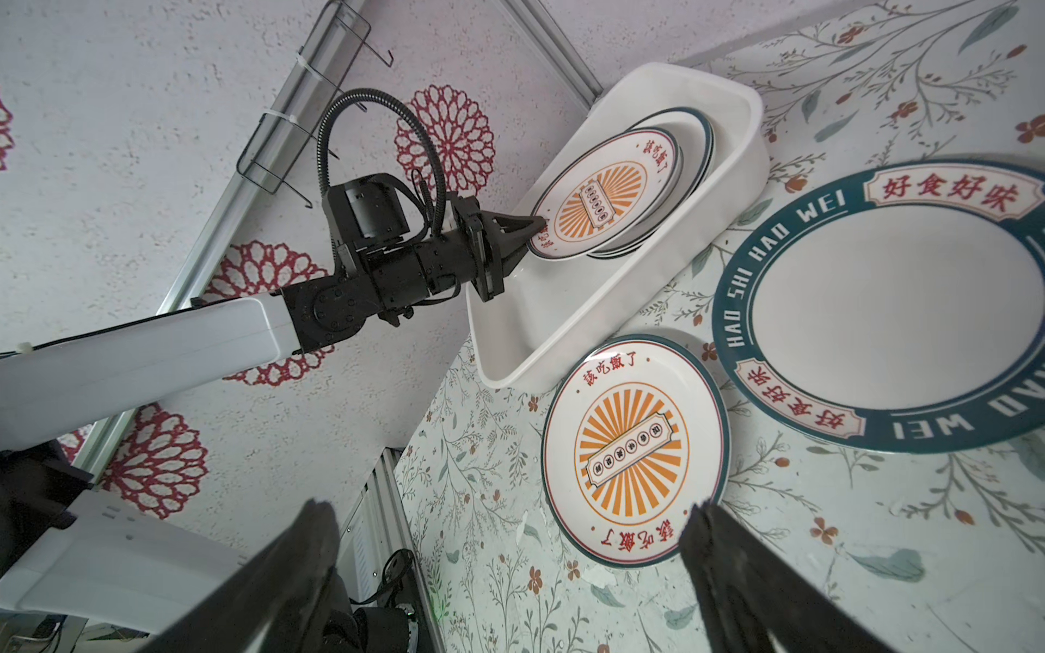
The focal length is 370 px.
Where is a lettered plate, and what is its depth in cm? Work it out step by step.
Location: (879, 297)
Opposite edges: (878, 168), (878, 450)
Apparent size = 450 - 168 = 282 px
Physical size ~ 17.6 cm
Distance = focal length * physical size / apparent size = 370 * 17.6 / 282 = 23.1 cm
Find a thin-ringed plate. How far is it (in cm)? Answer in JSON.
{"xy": [622, 178], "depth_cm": 41.5}
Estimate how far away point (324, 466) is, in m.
0.639
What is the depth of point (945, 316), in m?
0.204
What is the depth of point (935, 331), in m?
0.205
